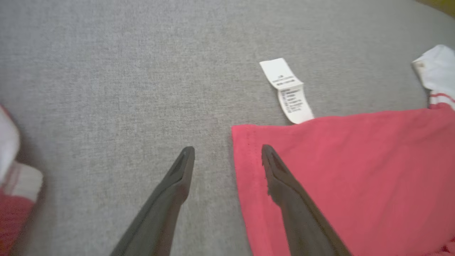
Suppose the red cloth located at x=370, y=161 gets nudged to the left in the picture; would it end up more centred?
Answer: yes
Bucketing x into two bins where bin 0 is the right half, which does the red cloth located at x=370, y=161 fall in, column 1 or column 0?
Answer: column 0
